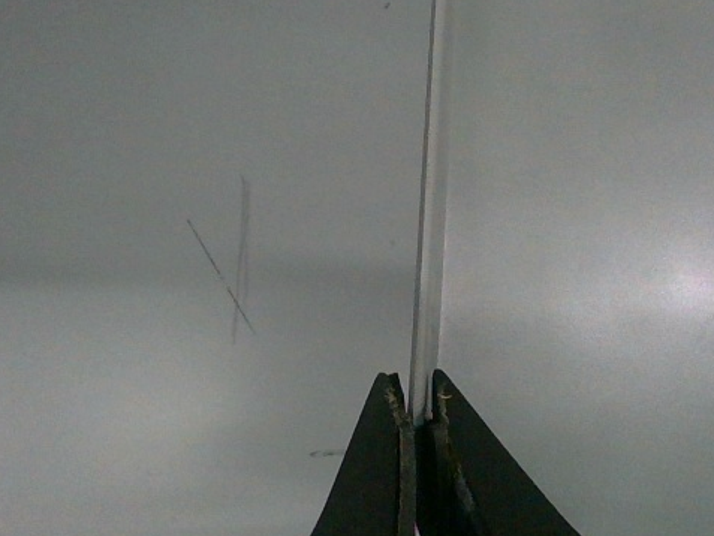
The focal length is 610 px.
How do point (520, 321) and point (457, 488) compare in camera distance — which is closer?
point (457, 488)

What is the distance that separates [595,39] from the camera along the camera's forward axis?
125mm

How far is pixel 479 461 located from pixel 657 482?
55 millimetres

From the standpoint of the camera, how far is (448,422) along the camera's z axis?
0.274 feet

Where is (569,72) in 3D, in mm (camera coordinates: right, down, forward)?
(43, -40, 123)

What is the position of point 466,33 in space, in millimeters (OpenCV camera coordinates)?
(22, -48, 122)

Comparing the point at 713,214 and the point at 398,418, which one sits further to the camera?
the point at 713,214

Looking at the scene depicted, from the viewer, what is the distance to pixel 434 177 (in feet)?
0.377

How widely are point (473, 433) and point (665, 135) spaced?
79 millimetres

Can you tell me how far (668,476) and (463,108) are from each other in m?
0.080

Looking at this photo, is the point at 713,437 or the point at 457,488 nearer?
the point at 457,488

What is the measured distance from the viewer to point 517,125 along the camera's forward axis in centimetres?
12.0

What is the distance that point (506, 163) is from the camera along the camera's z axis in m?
0.118

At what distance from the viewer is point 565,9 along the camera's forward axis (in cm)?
12.6

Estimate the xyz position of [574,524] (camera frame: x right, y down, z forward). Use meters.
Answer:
(0.032, 0.038, 0.089)

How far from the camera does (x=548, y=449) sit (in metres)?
0.110

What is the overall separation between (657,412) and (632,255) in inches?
1.18

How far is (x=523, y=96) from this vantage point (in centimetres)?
12.1

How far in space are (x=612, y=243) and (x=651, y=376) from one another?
0.086 ft

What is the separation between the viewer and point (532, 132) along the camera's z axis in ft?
0.392

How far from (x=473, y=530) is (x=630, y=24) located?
0.109 meters
